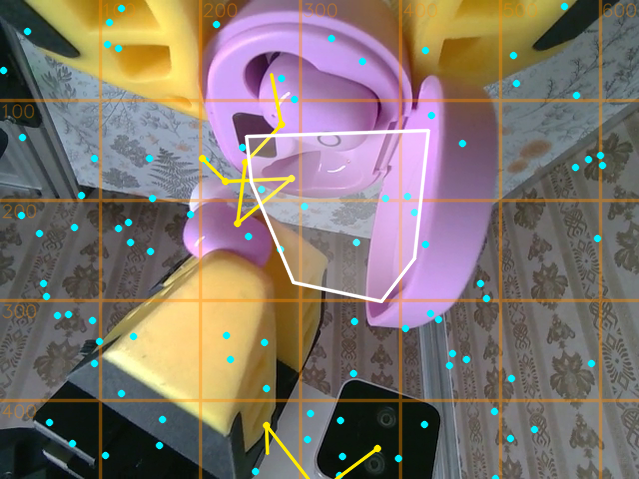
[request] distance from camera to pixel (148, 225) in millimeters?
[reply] The camera sees pixel (148, 225) at a depth of 747 mm.
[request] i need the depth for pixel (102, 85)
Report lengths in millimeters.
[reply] Pixel (102, 85) lies at roughly 479 mm from the camera.
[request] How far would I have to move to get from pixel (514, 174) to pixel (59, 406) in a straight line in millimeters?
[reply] As the crow flies, pixel (514, 174) to pixel (59, 406) is 640 mm.
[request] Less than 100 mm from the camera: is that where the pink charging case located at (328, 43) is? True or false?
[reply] True.
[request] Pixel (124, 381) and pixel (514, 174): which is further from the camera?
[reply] Seen from the camera, of pixel (124, 381) and pixel (514, 174) the further one is pixel (514, 174).
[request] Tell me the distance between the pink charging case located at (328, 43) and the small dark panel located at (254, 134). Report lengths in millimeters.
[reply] A straight line from the pink charging case located at (328, 43) to the small dark panel located at (254, 134) would be 29 mm long.
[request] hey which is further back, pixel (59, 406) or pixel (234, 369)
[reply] Of pixel (59, 406) and pixel (234, 369), the camera is farther from pixel (59, 406).
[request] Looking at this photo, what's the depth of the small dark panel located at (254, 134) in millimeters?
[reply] The small dark panel located at (254, 134) is at a depth of 81 mm.
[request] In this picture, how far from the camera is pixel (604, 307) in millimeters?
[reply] Pixel (604, 307) sits 501 mm from the camera.
